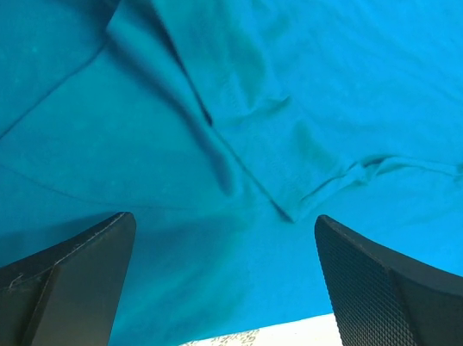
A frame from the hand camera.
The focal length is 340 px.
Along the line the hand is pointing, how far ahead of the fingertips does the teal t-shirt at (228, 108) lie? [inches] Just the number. 2.0
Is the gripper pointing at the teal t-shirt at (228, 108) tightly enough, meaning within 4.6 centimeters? Yes
